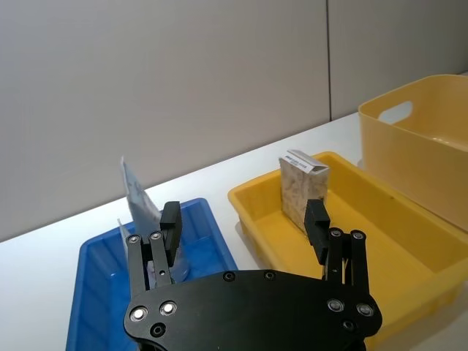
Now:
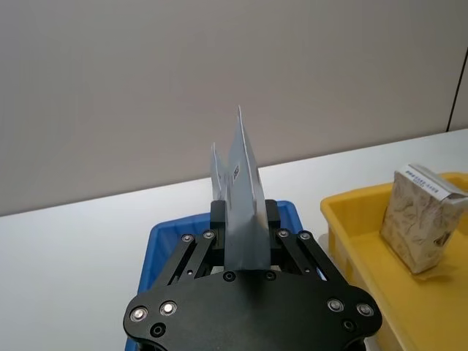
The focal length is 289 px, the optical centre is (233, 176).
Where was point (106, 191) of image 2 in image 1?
[28, 223]
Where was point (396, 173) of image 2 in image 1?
[280, 159]
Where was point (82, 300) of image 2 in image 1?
[16, 332]
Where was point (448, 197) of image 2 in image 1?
[313, 170]
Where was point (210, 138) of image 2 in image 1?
[126, 155]
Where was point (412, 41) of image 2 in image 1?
[284, 52]
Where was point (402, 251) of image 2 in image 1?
[297, 221]
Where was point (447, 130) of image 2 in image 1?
[330, 119]
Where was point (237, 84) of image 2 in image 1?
[142, 103]
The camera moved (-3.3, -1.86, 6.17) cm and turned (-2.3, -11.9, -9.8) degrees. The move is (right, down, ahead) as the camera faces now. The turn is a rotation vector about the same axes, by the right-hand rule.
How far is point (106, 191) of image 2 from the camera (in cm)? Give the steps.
Match in image 1: (28, 223)
Lens distortion: small
With the camera's turn undone = (28, 223) rotated by (2.3, 11.9, 9.8) degrees = (105, 180)
Shift in y = 180 - 191 = -11 px
Pixels from centre = 180 - 176 = 4 px
Depth = (focal length * move down - pixels from centre * move ahead) / shift = (289 * (-1.86) - 4 * 6.17) / (-11) = (-537.54 - 24.68) / (-11) = -562.22 / (-11) = 51.1 cm
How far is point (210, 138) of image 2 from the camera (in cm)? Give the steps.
Match in image 1: (126, 155)
Lens distortion: small
With the camera's turn undone = (126, 155) rotated by (2.3, 11.9, 9.8) degrees = (195, 133)
Shift in x = 195 - 210 = -15 px
Pixels from centre = 195 - 233 = -38 px
Depth = (focal length * move right - pixels from centre * move ahead) / shift = (289 * (-3.3) - (-38) * 6.17) / (-15) = (-953.7 - (-234.46)) / (-15) = -719.24 / (-15) = 47.9 cm
